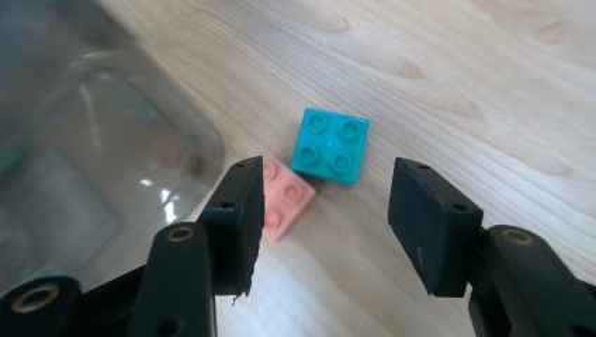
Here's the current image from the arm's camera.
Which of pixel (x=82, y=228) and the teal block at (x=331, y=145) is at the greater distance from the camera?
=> Pixel (x=82, y=228)
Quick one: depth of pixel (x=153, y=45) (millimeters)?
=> Around 192 millimeters
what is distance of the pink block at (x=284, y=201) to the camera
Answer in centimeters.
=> Around 14.2 centimeters
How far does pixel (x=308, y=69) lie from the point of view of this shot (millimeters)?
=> Around 174 millimeters
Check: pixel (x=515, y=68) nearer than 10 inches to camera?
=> Yes
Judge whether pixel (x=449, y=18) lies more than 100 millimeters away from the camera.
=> Yes
